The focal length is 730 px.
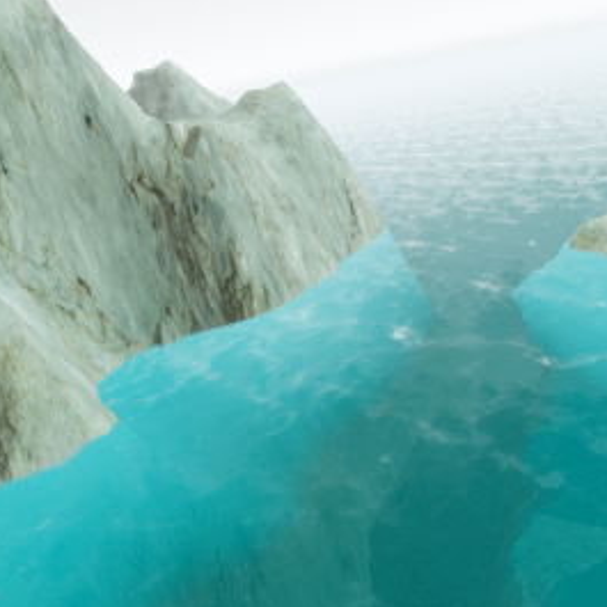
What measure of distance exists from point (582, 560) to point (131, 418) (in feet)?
40.4

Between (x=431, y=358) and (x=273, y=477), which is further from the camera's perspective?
(x=431, y=358)

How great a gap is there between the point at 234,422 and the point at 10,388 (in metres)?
7.49

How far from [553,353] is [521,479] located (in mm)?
7878

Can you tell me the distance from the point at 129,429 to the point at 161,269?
21.5ft

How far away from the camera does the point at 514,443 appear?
2797cm

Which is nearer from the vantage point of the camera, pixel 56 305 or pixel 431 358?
pixel 56 305

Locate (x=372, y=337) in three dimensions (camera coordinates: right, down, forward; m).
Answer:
(2.64, 1.42, 27.88)

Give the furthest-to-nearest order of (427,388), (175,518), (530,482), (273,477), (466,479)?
(427,388) → (466,479) → (273,477) → (530,482) → (175,518)

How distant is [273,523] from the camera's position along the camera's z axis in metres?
19.4

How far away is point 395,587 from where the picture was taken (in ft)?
72.6

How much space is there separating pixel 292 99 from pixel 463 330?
19.7 meters

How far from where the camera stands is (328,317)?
26.3 meters

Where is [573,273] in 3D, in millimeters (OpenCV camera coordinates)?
(8721, -858, 23622)

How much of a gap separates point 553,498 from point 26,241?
16045 millimetres

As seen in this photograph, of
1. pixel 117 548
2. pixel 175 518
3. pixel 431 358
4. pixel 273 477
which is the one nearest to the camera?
pixel 117 548

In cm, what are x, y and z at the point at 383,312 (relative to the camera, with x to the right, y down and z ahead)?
(324, 49, 2941)

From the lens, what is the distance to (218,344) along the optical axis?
2370 centimetres

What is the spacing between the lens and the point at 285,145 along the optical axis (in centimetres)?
2896

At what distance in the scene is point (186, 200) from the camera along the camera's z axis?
23828 millimetres

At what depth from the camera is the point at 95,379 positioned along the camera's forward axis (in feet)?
68.5

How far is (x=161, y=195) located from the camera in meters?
23.6

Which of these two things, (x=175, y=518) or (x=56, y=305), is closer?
(x=175, y=518)
